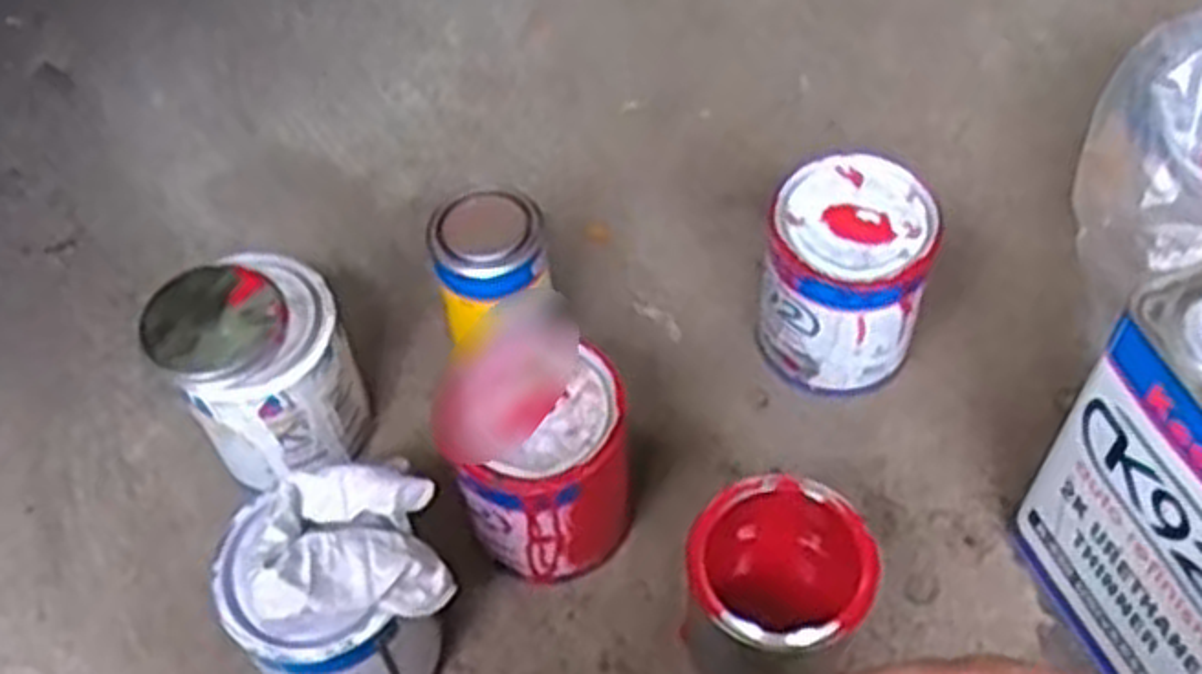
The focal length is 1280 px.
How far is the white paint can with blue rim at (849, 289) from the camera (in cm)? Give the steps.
Edge pixels: (849, 152), (847, 393)
True span ~ 16.0 cm
Apparent span = sqrt((849 - 847)**2 + (393 - 152)**2) = 241 px
Depth = focal length * true span / apparent span = 1280 * 16.0 / 241 = 85.0 cm
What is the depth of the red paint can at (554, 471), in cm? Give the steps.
Edge pixels: (478, 539), (626, 393)
True span ~ 12.5 cm
Apparent span = sqrt((626 - 478)**2 + (539 - 393)**2) = 208 px
Depth = focal length * true span / apparent span = 1280 * 12.5 / 208 = 76.9 cm
